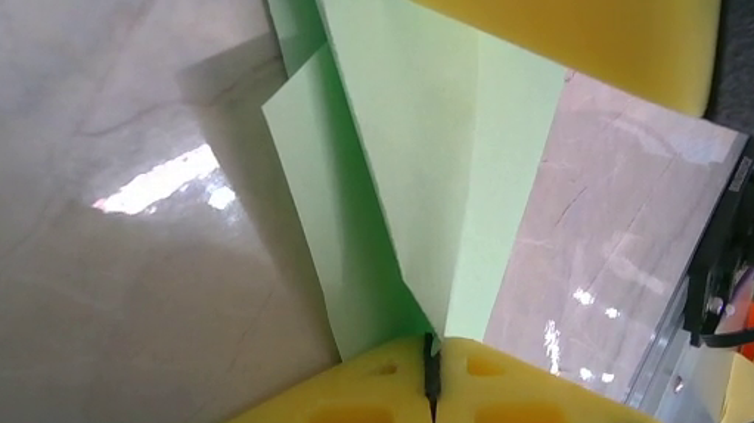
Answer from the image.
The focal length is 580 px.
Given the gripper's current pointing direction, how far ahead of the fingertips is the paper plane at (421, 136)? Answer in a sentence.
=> In the gripper's forward direction, the gap from the tips to the paper plane at (421, 136) measures 6 mm.
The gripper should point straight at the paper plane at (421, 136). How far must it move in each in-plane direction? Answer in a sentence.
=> The end effector points straight at the paper plane at (421, 136) after shifting 2 mm left and 39 mm up.
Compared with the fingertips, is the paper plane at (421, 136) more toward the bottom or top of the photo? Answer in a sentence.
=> The paper plane at (421, 136) is nearer the top of the photo than the fingertips.
